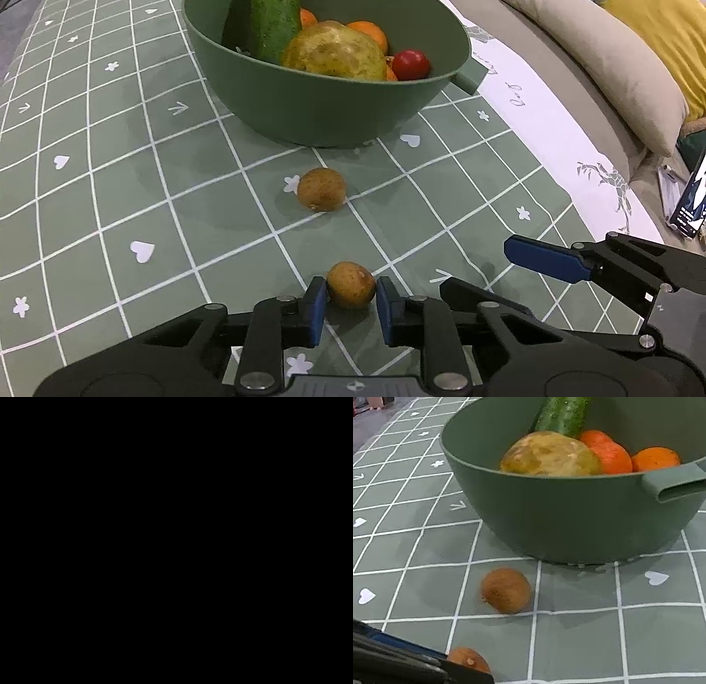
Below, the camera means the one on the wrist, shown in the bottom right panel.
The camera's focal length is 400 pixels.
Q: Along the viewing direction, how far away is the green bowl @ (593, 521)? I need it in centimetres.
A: It's 20.5 centimetres away.
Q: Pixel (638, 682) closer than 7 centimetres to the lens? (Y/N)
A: N
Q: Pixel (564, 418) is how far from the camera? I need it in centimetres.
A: The camera is 29.3 centimetres from pixel (564, 418).
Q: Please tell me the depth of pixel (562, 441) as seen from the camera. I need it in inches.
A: Pixel (562, 441) sits about 8.6 inches away.
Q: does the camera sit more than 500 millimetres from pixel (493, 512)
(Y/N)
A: N
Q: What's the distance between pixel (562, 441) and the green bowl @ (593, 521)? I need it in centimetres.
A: Approximately 5.0 centimetres.
